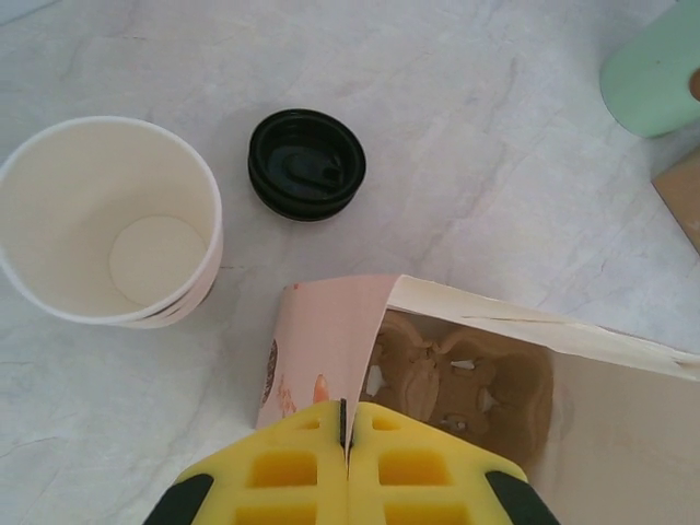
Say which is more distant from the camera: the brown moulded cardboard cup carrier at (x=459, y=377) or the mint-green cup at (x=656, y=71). mint-green cup
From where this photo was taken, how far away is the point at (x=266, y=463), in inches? 2.8
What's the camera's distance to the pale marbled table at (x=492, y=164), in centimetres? 40.2
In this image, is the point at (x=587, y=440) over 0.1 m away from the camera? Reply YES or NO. YES.
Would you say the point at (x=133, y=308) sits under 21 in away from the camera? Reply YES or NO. YES.
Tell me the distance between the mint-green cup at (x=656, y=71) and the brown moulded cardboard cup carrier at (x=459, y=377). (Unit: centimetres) 33.7
